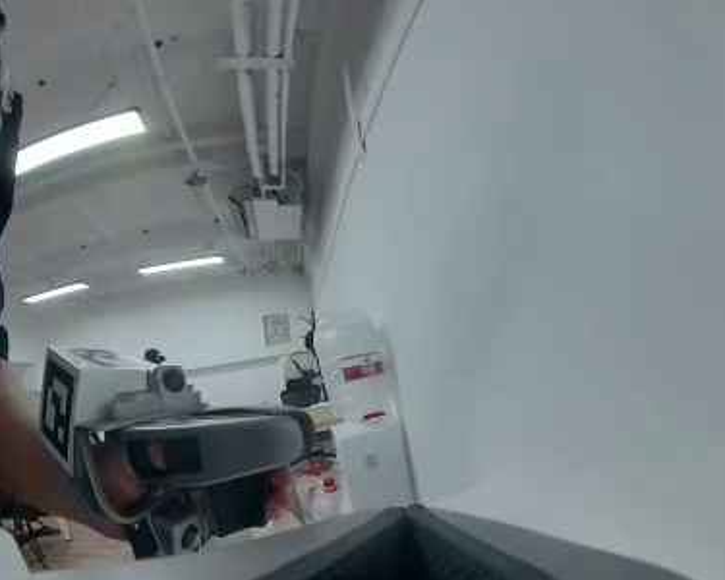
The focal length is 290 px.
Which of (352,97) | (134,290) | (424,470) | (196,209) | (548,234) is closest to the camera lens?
(548,234)

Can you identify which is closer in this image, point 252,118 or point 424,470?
point 424,470

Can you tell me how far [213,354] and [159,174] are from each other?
11.177 ft

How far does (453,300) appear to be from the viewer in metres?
0.708

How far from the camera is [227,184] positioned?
3.239m

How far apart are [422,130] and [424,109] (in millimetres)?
59

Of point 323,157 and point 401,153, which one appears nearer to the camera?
point 401,153

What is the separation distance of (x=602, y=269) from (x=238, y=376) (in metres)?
5.917

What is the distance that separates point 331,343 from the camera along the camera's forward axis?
3.976 ft

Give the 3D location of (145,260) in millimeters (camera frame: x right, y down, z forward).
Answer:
(-3526, -635, 4428)

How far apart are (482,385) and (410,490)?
823 millimetres

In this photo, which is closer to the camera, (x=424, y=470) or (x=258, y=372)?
(x=424, y=470)

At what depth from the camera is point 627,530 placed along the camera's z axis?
21.1 cm

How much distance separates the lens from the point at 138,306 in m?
4.970

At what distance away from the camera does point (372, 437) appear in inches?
42.46

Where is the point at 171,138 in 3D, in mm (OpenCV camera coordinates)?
(-1829, -1520, 2583)

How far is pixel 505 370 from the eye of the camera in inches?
20.21

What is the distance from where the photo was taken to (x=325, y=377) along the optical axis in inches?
48.29

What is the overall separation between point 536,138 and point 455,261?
33.2 cm

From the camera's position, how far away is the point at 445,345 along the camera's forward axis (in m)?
0.759

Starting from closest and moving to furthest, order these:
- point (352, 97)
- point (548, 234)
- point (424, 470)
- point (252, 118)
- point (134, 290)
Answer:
point (548, 234) → point (424, 470) → point (352, 97) → point (252, 118) → point (134, 290)

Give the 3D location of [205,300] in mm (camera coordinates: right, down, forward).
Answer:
(-2918, 104, 5292)

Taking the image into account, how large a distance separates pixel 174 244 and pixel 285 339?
2.511 metres
